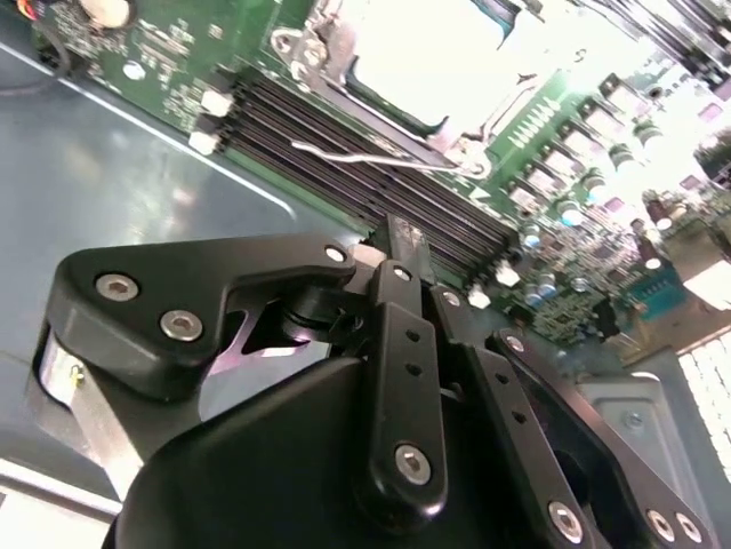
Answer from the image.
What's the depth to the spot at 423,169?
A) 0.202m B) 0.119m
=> A) 0.202m
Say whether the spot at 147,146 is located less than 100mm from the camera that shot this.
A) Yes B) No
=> B) No
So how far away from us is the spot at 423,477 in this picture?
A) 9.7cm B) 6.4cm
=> B) 6.4cm
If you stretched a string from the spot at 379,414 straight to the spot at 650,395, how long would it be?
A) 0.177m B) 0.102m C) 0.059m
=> A) 0.177m
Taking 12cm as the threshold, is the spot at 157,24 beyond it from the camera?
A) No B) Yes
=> B) Yes
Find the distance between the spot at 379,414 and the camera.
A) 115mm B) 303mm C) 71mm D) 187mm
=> C) 71mm
